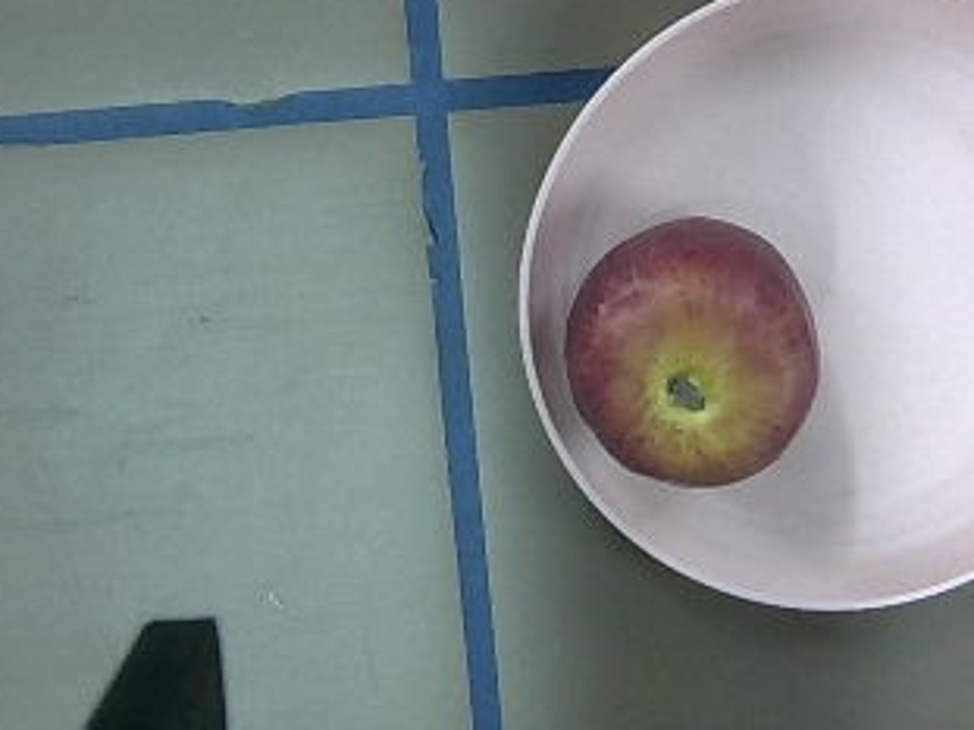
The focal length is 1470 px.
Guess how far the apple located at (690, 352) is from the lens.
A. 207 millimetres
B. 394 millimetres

B

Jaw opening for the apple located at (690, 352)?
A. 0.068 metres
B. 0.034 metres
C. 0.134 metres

A

